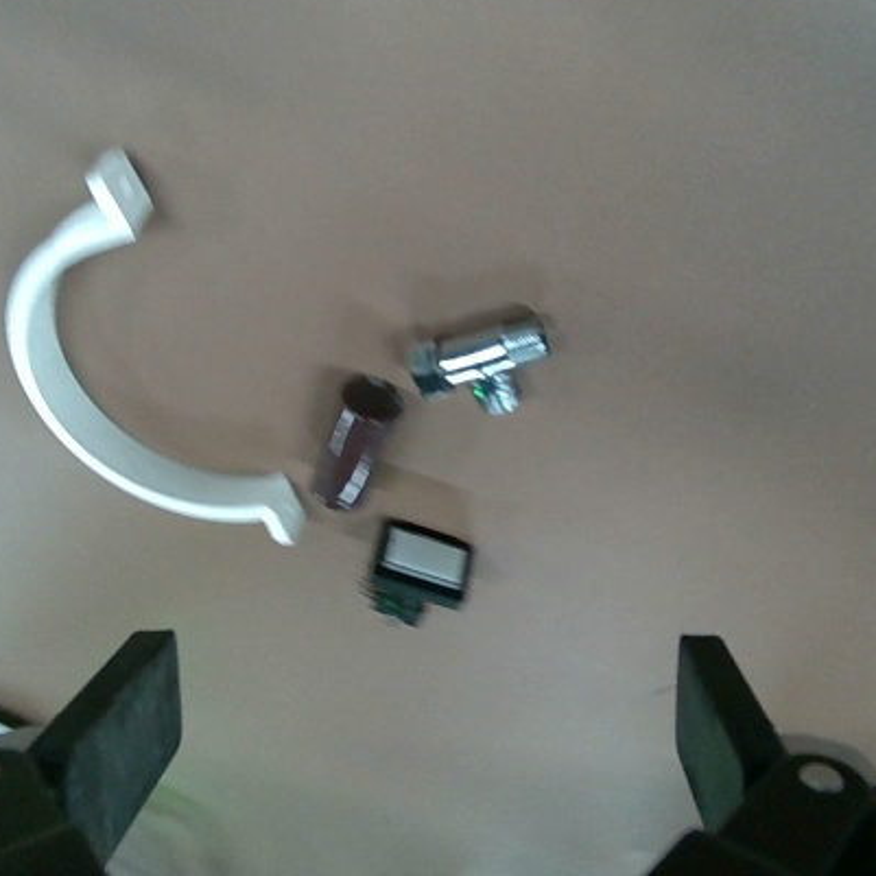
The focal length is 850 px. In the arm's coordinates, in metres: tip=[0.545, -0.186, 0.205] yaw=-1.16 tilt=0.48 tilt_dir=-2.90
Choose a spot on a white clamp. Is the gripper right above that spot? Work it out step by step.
White clamp: at (53, 379)
Spot straight below the gripper: (499, 236)
Error right in the image ~ -0.205 m
Error up in the image ~ -0.071 m
Image right, in the arm's axes = (cos(yaw), sin(yaw)) = (cos(-1.16), sin(-1.16)) = (0.399, -0.917)
Image up, in the arm's axes = (-sin(yaw), cos(yaw)) = (0.917, 0.399)
Move = error right * image right + error up * image up = -0.205 * (0.399, -0.917) + (-0.071) * (0.917, 0.399) = (-0.147, 0.160) m
Target = tip + move = (0.545, -0.186) + (-0.147, 0.160) = (0.398, -0.026) m
Length of the move = sqrt((-0.147)**2 + 0.160**2) = 0.217 m
Lined up (within 0.02 m)? 0.217 >= 0.02, so no
